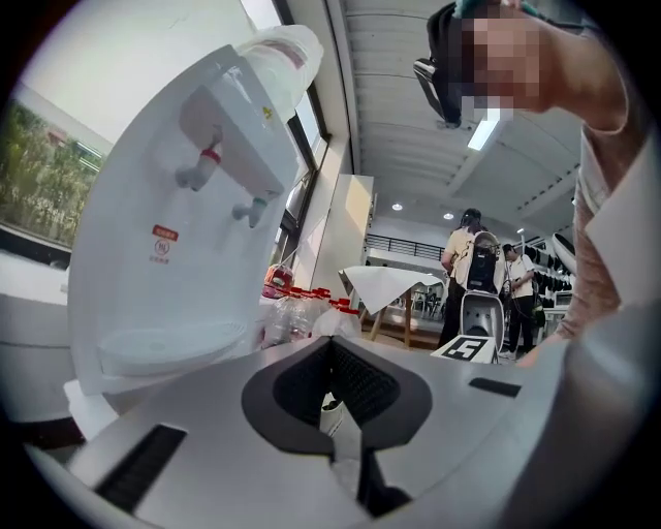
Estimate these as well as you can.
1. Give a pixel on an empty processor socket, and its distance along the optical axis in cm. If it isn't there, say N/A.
N/A
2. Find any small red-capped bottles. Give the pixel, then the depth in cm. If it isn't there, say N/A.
x=298, y=302, 85.2 centimeters
